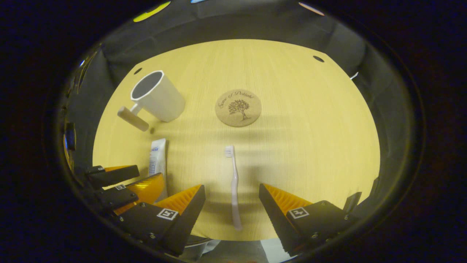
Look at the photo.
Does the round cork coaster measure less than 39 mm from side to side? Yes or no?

no

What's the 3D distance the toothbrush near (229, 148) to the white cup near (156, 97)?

164 mm

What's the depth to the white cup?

162 mm

